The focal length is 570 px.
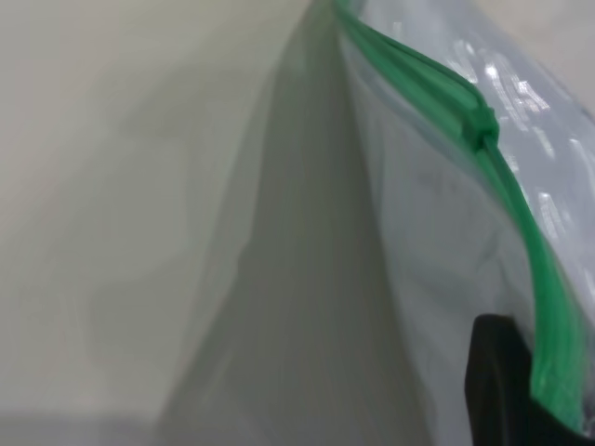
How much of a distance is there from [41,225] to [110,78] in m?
0.068

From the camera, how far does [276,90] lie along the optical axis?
0.265m

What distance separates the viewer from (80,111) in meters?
0.223

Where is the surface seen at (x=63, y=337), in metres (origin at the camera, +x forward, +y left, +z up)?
(0.194, 0.081, -0.037)

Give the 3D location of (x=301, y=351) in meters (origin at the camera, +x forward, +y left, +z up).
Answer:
(0.225, 0.001, -0.048)

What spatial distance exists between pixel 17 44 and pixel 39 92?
0.021 metres

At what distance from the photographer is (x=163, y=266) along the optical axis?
215 millimetres

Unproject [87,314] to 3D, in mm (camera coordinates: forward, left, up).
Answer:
(200, 75, -30)

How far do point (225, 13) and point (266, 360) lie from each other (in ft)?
0.530

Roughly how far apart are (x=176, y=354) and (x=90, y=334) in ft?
0.098

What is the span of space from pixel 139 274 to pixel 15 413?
59 millimetres

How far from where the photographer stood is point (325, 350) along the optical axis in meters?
0.228

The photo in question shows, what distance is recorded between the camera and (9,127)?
0.687 feet

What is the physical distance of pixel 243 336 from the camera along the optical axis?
218 millimetres

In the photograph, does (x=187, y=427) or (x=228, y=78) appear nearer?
(x=187, y=427)

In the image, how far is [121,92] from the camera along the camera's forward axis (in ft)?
0.765

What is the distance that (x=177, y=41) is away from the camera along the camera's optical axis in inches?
9.95

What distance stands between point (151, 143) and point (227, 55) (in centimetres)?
6.1

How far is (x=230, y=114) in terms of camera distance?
0.252 metres
